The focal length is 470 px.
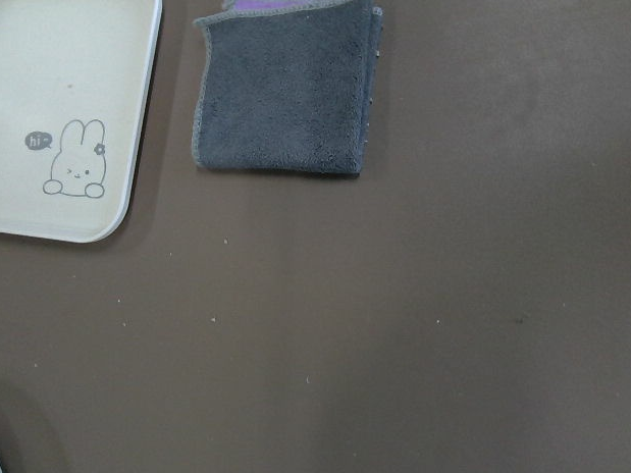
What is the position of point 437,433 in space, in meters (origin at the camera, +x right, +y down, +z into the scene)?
(0.073, 0.119, 0.282)

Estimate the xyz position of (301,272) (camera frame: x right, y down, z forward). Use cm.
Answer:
(-1.0, 2.5, 31.9)

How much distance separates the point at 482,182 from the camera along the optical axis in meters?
0.294

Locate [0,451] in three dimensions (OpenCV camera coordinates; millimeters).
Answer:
(-246, 167, 367)

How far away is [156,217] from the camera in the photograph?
1.167 feet

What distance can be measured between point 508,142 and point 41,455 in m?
0.403

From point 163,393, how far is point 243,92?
0.731ft

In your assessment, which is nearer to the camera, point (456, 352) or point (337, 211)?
point (456, 352)

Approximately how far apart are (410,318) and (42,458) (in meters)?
0.296

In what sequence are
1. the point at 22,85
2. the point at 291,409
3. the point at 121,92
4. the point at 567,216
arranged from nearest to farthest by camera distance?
the point at 567,216
the point at 291,409
the point at 121,92
the point at 22,85

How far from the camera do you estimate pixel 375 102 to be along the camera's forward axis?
320 millimetres

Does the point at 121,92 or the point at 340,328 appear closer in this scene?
the point at 340,328

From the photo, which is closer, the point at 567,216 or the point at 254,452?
the point at 567,216

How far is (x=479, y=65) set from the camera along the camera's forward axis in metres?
0.303

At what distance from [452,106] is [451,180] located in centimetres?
5.0

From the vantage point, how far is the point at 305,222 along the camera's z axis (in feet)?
1.059

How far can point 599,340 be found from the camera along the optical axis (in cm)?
26.5

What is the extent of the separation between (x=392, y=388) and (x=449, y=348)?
4.3 centimetres

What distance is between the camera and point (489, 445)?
27.3 centimetres

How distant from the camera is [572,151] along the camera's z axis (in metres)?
0.282

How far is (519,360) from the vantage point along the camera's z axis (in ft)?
0.903

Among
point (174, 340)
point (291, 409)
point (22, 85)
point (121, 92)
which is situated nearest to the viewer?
point (291, 409)

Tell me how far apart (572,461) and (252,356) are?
0.201 m
